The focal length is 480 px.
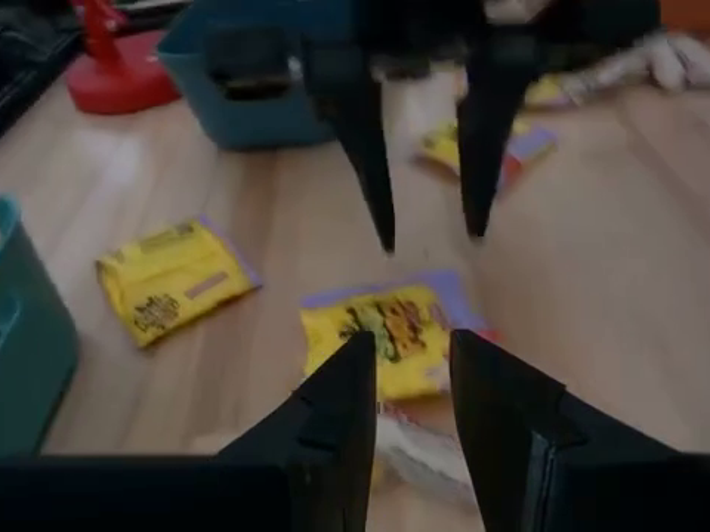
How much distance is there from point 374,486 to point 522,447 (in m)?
0.129

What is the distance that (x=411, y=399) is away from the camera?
0.663ft

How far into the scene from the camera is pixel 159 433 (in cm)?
20.8

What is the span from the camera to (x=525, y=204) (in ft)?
0.936

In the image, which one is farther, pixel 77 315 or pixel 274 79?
pixel 77 315

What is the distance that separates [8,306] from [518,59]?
0.226m

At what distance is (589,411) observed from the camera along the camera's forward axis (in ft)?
0.220

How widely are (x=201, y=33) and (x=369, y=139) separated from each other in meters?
0.271

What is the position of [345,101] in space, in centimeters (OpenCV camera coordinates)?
(-0.4, -6.4, 18.7)

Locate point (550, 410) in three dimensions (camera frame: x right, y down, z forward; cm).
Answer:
(2.8, 2.1, 6.7)

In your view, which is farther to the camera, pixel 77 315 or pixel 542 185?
pixel 542 185

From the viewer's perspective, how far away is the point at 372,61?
19.7cm

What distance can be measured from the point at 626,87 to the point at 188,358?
0.369 meters

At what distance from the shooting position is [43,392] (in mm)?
210

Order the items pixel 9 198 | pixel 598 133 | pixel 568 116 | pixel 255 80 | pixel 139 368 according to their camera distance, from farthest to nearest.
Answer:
pixel 568 116 → pixel 598 133 → pixel 139 368 → pixel 9 198 → pixel 255 80

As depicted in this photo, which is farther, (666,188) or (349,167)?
(349,167)

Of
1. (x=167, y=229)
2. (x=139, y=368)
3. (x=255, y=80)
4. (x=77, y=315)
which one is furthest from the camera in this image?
(x=167, y=229)

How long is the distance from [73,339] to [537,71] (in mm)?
248

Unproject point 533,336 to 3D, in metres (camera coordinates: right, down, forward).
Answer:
(0.082, 0.032, 0.219)

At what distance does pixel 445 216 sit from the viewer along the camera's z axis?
0.287 meters

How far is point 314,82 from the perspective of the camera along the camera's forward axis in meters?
0.182

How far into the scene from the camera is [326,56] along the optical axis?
18.5 centimetres

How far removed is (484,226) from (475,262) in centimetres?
4.4
